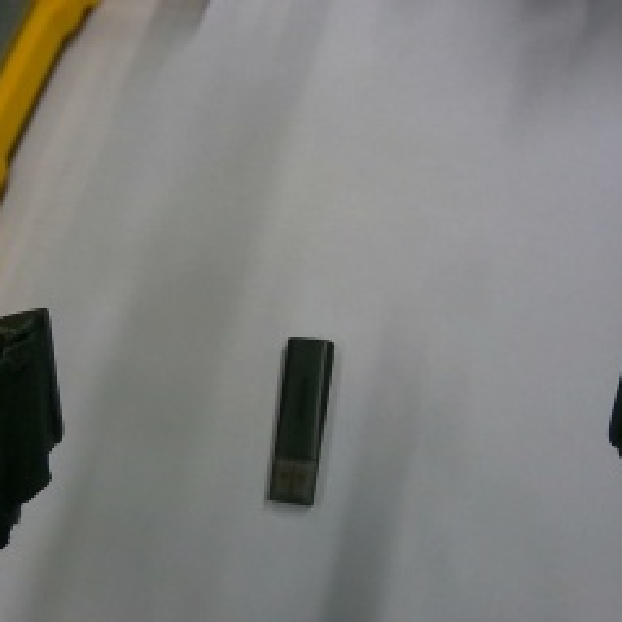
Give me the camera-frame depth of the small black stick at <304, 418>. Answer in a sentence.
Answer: Along the camera's viewing axis, the small black stick at <304, 418> is 20.7 centimeters out.
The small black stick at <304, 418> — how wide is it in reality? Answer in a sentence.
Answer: To fit around the small black stick at <304, 418>, the fingers should spread 1.6 centimeters.
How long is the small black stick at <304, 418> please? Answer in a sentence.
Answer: The longest measurement of the small black stick at <304, 418> is around 6.0 centimeters.
